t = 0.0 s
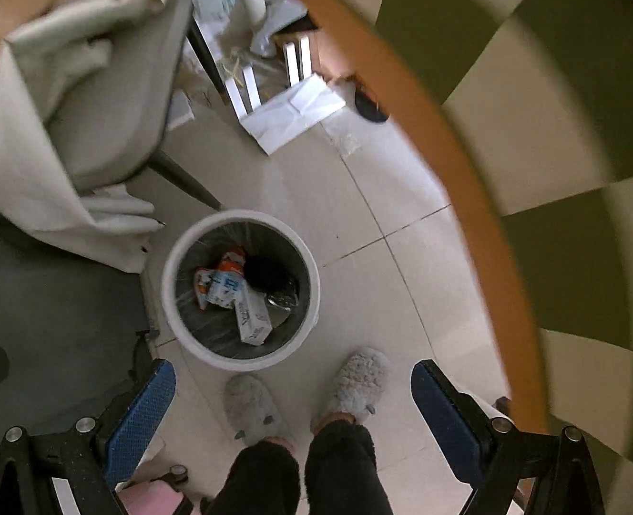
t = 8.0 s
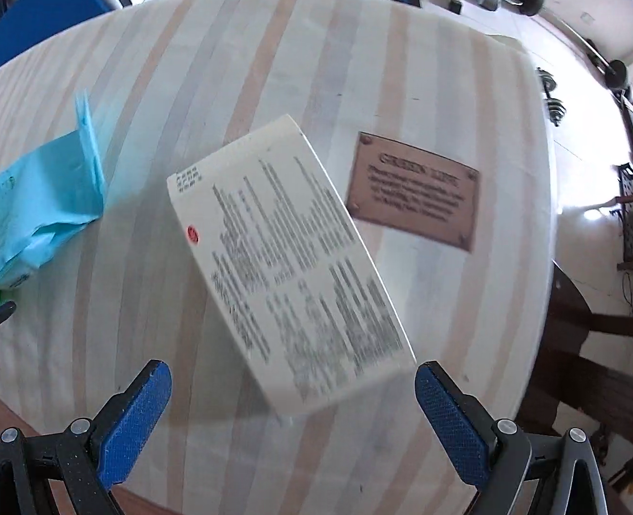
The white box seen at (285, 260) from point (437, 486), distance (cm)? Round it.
Approximately 18 centimeters
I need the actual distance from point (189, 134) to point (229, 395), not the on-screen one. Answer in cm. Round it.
Approximately 15 centimeters
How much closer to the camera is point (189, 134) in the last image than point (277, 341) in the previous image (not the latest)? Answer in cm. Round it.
32 centimeters
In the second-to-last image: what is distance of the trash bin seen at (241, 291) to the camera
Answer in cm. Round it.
Approximately 55 centimeters
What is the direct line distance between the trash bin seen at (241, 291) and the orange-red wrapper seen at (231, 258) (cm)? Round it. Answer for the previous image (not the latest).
Approximately 8 centimeters
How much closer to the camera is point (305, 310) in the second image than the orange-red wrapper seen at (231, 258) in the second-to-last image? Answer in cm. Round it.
45 centimeters
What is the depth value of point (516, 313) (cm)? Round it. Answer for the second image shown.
Approximately 15 centimeters
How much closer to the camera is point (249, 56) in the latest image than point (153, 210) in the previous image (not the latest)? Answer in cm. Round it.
49 centimeters
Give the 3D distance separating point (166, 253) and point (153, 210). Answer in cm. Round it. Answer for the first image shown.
Approximately 12 centimeters
